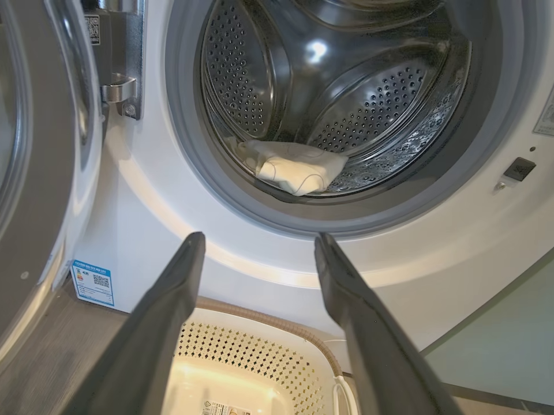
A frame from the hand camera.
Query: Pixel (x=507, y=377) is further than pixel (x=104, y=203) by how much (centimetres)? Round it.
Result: 14 cm
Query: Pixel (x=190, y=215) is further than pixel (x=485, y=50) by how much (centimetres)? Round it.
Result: 11 cm
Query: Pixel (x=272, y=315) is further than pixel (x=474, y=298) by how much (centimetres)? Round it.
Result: 7 cm
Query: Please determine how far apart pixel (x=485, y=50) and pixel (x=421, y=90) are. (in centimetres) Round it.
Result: 34 cm
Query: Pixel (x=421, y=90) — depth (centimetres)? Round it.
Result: 55 cm
